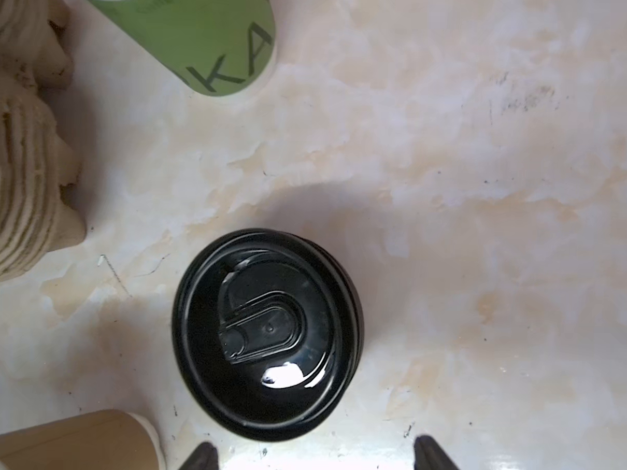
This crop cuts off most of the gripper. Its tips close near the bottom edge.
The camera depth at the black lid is 7.3in.
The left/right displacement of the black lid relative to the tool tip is 1.1in to the left.
